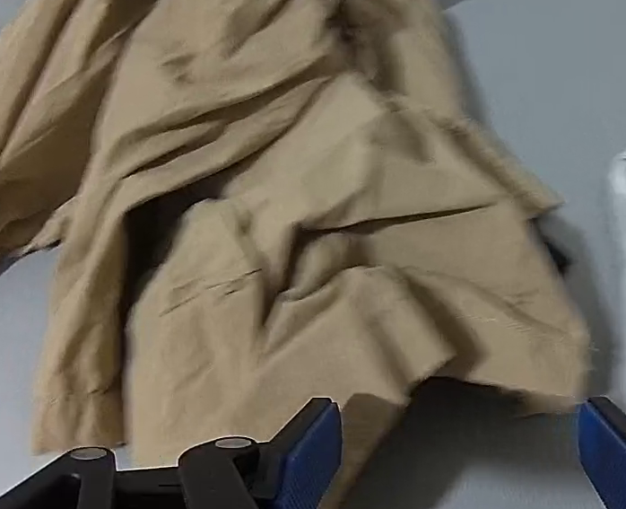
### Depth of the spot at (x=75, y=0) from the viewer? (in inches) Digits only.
11.3

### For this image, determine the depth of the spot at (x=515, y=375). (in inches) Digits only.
8.1

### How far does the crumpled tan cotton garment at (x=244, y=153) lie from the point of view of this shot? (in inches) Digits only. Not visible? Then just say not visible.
10.2

